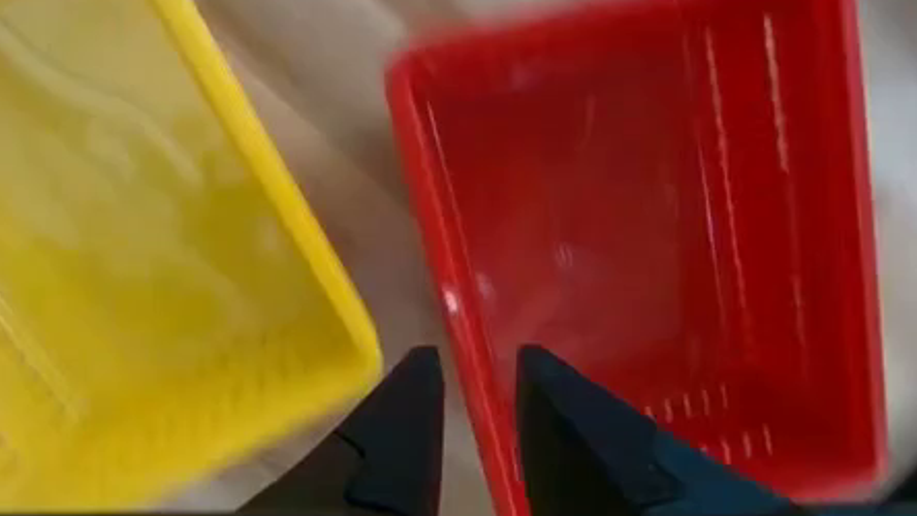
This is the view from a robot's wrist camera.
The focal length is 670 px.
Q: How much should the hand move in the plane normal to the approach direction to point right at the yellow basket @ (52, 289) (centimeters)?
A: 13.1 cm to the left, 3.0 cm down
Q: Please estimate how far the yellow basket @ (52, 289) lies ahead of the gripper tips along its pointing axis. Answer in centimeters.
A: roughly 10.5 cm
